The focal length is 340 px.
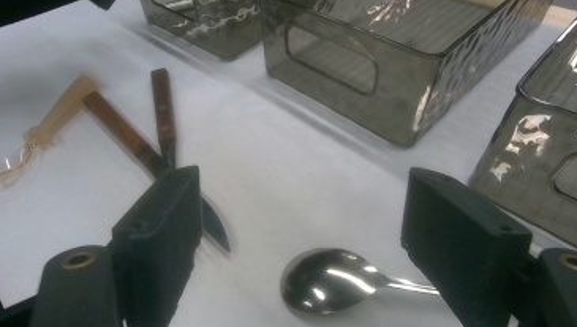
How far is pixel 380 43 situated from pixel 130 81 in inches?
9.19

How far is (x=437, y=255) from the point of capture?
87mm

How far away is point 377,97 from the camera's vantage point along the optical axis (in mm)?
239

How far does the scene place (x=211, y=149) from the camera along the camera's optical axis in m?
0.26

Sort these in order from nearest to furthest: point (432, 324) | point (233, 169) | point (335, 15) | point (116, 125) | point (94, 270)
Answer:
point (94, 270) → point (432, 324) → point (233, 169) → point (116, 125) → point (335, 15)

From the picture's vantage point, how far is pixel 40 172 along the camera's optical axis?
24.5cm

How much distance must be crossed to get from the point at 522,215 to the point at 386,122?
99mm

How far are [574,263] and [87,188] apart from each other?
0.846 ft

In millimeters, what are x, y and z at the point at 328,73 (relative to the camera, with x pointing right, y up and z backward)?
(30, 68, -263)

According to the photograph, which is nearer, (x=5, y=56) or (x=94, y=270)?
(x=94, y=270)

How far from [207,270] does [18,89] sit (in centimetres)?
28.0

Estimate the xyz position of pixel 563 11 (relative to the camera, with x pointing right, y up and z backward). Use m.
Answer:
(0.296, 0.164, -0.386)

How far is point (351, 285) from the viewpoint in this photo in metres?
0.18

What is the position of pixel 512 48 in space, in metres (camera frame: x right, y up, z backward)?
(0.208, 0.107, -0.329)

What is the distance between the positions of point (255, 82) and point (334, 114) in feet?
0.27

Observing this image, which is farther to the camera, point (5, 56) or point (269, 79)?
point (5, 56)

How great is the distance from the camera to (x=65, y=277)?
57mm

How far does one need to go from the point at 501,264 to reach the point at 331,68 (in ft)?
0.70

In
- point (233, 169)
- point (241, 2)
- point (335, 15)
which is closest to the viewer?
point (233, 169)

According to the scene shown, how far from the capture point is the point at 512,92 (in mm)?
293

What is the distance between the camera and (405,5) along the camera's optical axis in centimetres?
39.8

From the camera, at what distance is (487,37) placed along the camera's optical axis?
245mm
